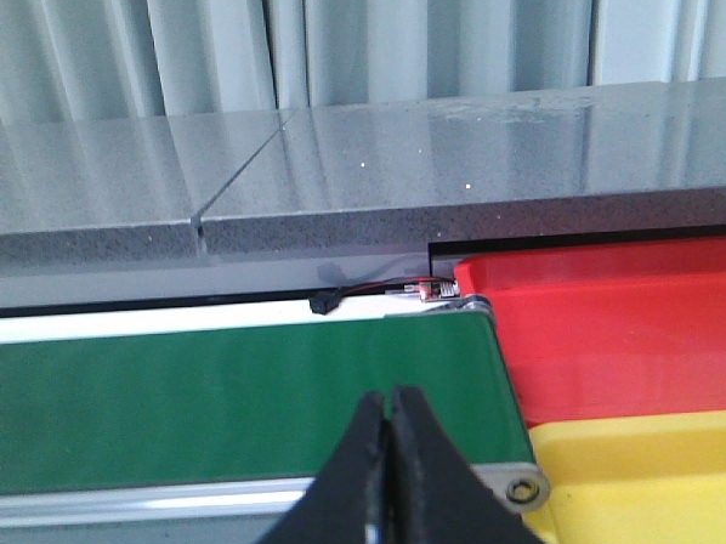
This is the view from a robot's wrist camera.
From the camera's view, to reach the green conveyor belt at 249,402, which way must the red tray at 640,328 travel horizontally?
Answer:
Left.
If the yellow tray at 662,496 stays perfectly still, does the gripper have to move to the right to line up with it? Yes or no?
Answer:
Yes.
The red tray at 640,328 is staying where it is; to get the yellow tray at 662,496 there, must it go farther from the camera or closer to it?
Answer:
Farther.
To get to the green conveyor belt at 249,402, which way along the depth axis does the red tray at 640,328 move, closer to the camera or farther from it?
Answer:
Closer.
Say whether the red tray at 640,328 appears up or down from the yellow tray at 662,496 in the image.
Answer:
Up.
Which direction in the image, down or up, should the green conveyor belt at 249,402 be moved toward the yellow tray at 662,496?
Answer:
Down.
